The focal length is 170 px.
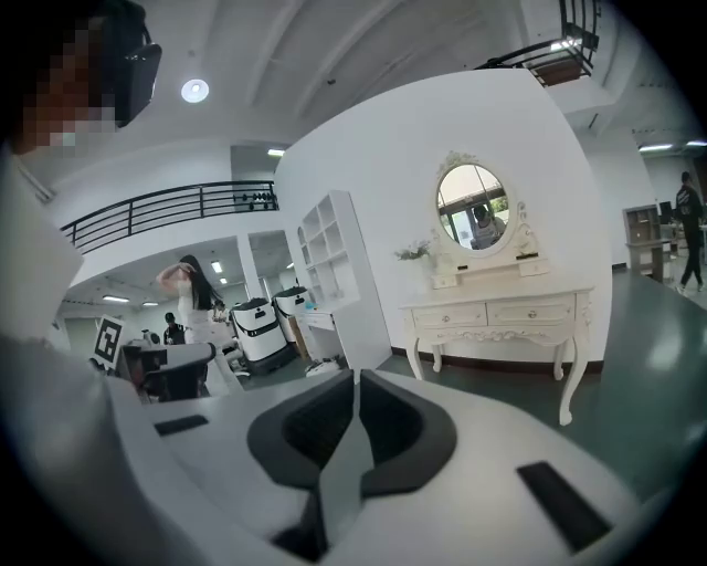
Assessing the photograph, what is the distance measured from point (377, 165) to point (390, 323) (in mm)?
1479

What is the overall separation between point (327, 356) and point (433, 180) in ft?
6.410

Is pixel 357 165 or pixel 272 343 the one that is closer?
pixel 357 165

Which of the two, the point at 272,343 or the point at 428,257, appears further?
the point at 272,343

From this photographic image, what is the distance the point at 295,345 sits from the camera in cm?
229.3

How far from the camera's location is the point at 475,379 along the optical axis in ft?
3.370

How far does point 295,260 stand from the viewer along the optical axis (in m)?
2.976

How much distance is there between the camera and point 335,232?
64.33 inches

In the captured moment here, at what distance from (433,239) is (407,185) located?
18.03 inches

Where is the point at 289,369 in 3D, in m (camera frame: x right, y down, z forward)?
(-0.919, 1.120, 2.011)

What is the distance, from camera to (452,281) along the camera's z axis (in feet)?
3.104

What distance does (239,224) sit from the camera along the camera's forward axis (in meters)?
2.570

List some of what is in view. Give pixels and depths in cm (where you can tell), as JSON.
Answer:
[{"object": "person", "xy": [197, 305]}, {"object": "white dressing table", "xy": [496, 321], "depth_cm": 60.0}]

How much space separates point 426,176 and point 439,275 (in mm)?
691

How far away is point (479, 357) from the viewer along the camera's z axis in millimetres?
1084

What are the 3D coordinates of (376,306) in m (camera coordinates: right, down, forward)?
(0.178, 0.199, 1.627)

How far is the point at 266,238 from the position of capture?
10.697 feet

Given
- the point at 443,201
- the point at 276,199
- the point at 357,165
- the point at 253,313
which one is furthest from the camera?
the point at 276,199
